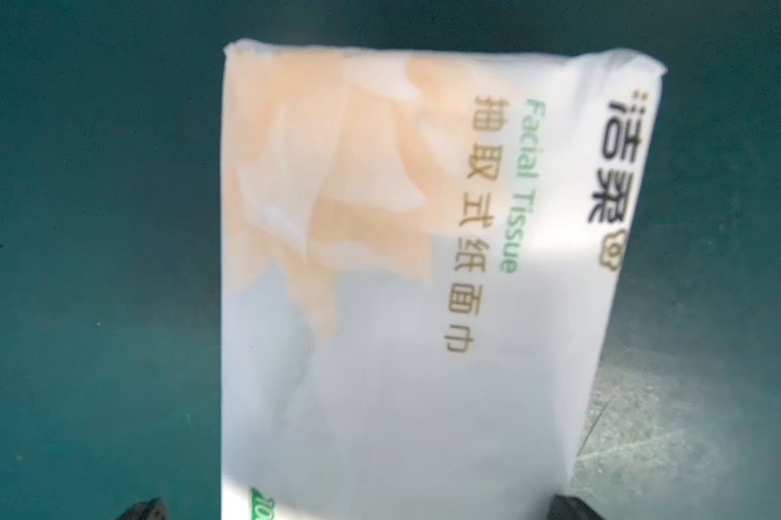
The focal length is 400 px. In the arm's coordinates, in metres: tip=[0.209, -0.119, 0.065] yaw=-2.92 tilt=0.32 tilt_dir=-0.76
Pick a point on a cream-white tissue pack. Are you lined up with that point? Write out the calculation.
Cream-white tissue pack: pixel (431, 182)
Spot straight below the gripper: (357, 493)
Error right in the image ≈ 0.014 m
Error up in the image ≈ 0.069 m
Image right, in the arm's axes = (cos(yaw), sin(yaw)) = (cos(-2.92), sin(-2.92)) = (-0.976, -0.220)
Image up, in the arm's axes = (-sin(yaw), cos(yaw)) = (0.220, -0.976)
Move = error right × image right + error up × image up = 0.014 × (-0.976, -0.220) + 0.069 × (0.220, -0.976) = (0.002, -0.070) m
Goal = tip + move = (0.209, -0.119) + (0.002, -0.070) = (0.211, -0.189) m
Length of the move = √(0.002² + (-0.070)²) = 0.070 m
Lined up (within 0.02 m)? 0.070 ≥ 0.02, so no
